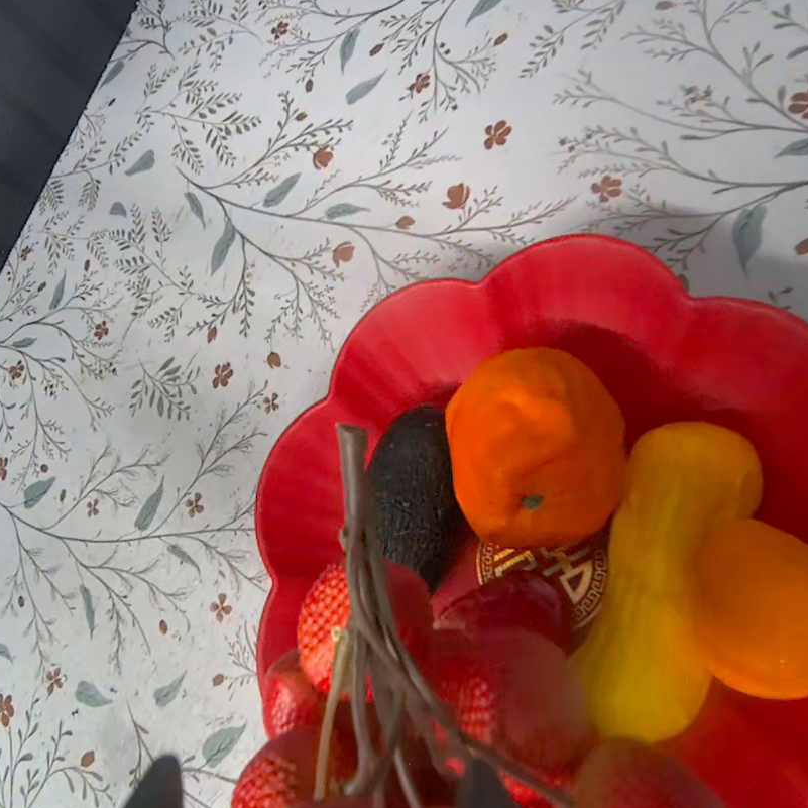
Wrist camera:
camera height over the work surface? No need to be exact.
32 cm
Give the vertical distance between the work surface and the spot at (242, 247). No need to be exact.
0 cm
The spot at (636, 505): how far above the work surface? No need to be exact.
4 cm
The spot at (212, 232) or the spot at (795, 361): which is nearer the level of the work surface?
the spot at (212, 232)
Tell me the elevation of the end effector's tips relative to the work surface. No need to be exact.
23 cm
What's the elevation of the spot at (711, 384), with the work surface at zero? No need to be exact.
3 cm
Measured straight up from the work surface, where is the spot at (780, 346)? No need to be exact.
5 cm
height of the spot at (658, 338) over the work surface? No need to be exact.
3 cm
